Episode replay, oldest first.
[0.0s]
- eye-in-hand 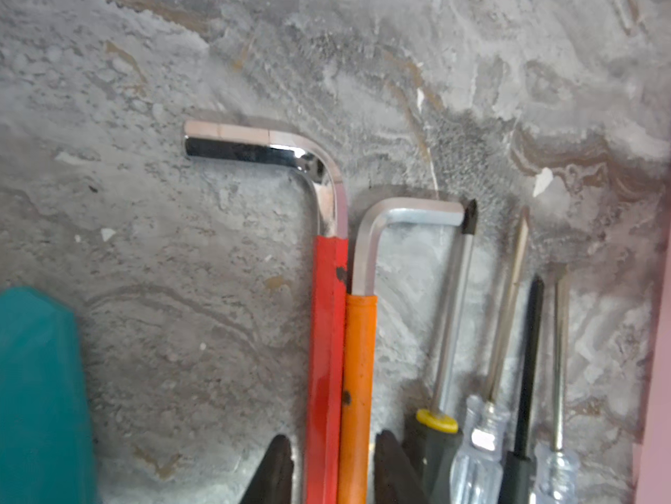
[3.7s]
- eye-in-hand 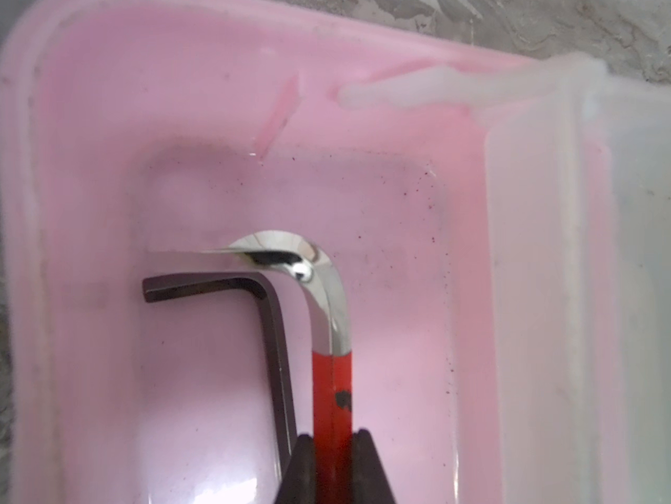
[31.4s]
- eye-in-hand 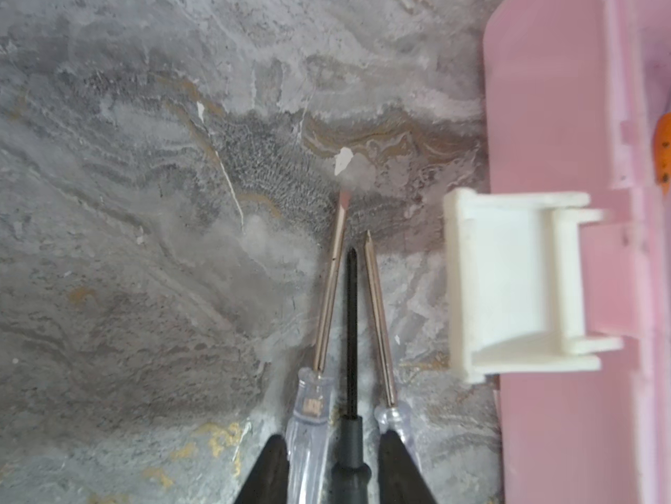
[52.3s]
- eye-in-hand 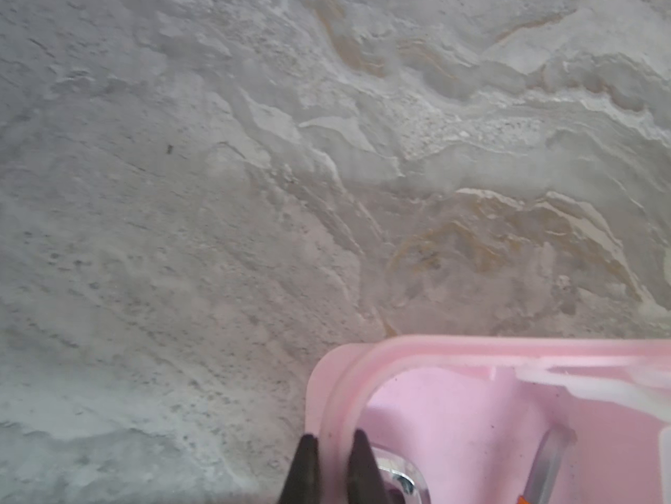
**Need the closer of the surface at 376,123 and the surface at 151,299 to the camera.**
surface at 151,299

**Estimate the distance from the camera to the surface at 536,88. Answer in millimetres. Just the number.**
206

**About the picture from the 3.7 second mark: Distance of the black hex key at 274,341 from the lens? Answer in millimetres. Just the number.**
135

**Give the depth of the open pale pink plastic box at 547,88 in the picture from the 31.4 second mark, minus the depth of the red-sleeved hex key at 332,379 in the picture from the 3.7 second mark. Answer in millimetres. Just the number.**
42

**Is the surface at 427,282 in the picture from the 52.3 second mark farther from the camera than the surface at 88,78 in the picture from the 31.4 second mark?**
Yes

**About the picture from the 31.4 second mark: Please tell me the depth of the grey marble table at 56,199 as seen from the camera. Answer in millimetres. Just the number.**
130

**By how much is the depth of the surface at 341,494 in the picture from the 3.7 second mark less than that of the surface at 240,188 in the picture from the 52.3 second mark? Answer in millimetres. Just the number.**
70

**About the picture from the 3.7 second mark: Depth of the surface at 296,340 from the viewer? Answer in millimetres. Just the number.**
142

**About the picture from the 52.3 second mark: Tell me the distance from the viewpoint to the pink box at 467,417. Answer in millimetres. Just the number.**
156

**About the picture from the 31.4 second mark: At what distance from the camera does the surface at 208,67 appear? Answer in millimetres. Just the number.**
146

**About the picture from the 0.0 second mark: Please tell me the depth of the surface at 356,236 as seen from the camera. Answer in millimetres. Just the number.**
123

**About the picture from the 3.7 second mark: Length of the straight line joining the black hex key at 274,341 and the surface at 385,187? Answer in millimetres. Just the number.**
79

